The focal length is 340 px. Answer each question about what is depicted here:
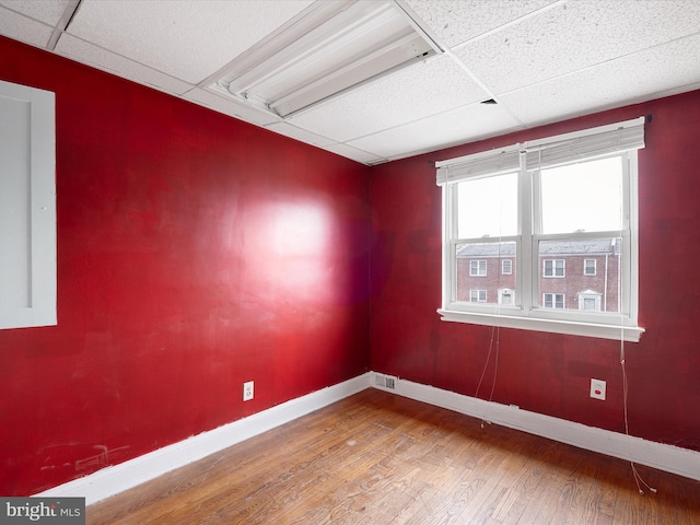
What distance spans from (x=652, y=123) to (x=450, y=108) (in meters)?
1.33

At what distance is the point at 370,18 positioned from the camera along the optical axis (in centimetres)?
155

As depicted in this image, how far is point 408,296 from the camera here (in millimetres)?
3475

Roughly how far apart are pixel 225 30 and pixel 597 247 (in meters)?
2.77

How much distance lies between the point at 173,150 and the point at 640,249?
323 centimetres

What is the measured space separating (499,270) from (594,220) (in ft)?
2.55

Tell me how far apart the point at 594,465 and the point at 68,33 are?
3.92 meters

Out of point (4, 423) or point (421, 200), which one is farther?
point (421, 200)

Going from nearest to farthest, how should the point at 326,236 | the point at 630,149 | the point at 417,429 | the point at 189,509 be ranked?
the point at 189,509, the point at 630,149, the point at 417,429, the point at 326,236

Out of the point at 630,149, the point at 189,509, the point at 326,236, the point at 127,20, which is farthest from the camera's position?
the point at 326,236

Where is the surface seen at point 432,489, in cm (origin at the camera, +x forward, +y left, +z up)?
(203, -50, -136)

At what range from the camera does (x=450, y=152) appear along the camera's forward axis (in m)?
3.18

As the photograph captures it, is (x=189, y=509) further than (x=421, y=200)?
No

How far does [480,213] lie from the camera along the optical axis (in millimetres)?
3094

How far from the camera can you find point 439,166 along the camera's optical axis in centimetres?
320

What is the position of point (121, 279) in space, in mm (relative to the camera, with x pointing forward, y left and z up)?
(2010, 1360, -101)

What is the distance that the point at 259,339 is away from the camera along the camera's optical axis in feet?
8.93

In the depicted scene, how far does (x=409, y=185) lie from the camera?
137 inches

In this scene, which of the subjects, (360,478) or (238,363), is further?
(238,363)

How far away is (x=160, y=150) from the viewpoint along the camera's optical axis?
7.12ft

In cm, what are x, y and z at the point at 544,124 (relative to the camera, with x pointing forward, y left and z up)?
(265, -152, 109)

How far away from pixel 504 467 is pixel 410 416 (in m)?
0.90

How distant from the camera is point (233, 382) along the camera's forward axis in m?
2.54
